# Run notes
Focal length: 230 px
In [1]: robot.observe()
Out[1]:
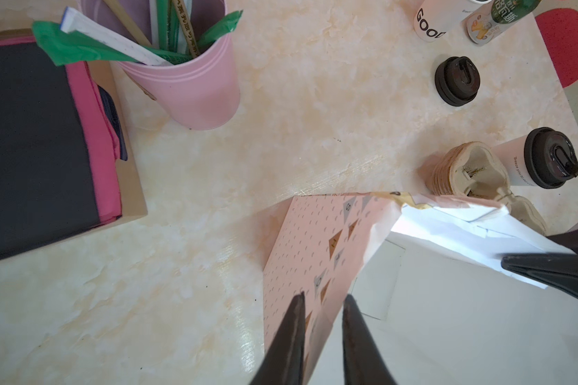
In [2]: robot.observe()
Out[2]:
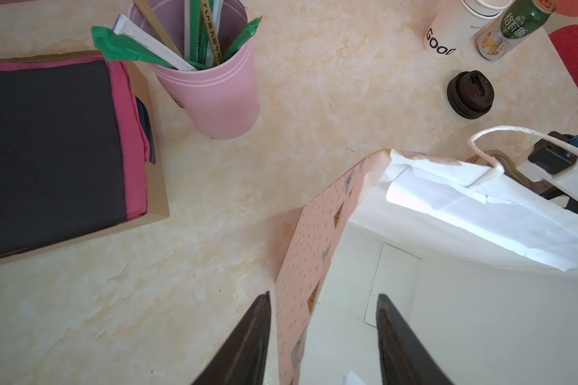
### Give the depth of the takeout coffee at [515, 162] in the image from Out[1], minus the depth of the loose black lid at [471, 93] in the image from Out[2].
-6.7 centimetres

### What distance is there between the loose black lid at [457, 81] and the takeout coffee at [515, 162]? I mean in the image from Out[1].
16.6 centimetres

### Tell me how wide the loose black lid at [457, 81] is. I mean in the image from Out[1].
8.6 centimetres

